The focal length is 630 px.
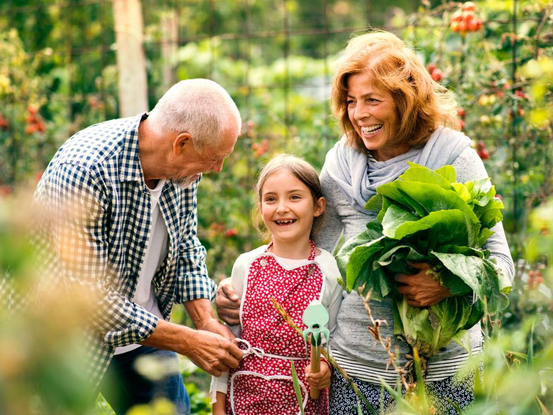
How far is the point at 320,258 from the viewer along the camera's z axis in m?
2.59

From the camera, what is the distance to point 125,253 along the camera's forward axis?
2.51 metres

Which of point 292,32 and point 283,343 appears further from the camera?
point 292,32

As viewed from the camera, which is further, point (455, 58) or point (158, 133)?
point (455, 58)

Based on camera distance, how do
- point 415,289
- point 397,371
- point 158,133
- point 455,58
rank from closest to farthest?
point 397,371 → point 415,289 → point 158,133 → point 455,58

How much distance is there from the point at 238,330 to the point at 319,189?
68 cm

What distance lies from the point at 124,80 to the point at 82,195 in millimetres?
2630

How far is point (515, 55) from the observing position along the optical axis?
12.3 ft

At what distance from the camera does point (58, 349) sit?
0.64 meters

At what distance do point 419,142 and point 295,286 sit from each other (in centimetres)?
75

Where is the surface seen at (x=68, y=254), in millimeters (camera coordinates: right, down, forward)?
(-606, 138, 1830)

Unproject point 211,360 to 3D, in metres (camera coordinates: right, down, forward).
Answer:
(-0.25, 0.59, 2.41)

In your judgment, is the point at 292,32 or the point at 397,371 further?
the point at 292,32

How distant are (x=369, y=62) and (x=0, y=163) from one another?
431cm

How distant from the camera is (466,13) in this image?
3.61m

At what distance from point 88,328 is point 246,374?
64 cm

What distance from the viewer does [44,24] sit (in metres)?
6.61

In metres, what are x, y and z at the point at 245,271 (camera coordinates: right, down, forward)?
(-0.13, 0.27, 2.63)

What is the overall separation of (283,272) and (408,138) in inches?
29.0

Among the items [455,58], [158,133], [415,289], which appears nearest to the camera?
[415,289]

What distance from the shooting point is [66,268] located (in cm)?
218

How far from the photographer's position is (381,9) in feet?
47.0

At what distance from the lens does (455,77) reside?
389 cm
